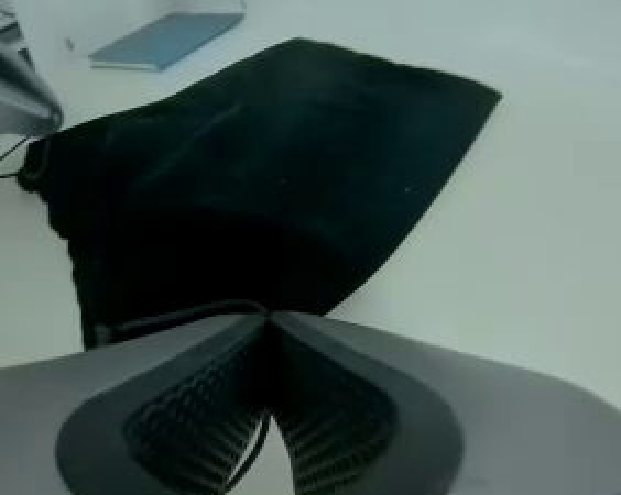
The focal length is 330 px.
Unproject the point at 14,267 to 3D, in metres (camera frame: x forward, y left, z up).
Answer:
(0.196, 0.210, -0.029)

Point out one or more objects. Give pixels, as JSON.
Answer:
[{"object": "bag", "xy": [238, 172]}]

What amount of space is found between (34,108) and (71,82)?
10.12 inches

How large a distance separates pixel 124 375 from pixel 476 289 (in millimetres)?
159

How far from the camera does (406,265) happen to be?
0.606ft

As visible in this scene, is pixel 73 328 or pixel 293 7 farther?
pixel 293 7

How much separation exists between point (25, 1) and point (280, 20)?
513 millimetres

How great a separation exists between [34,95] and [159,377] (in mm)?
261

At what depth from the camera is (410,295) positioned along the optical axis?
0.568 ft

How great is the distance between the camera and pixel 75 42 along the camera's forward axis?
0.496 m

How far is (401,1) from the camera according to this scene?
32.8cm

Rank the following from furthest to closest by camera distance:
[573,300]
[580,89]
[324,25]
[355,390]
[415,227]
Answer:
[324,25], [580,89], [415,227], [573,300], [355,390]

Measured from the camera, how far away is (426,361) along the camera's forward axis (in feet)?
0.276

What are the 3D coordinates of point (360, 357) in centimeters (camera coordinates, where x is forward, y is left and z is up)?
(8.7, -1.2, -2.8)

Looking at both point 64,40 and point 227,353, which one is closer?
point 227,353

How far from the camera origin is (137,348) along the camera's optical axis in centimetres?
8.5

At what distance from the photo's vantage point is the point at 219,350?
90 millimetres

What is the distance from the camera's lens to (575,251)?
0.560 feet
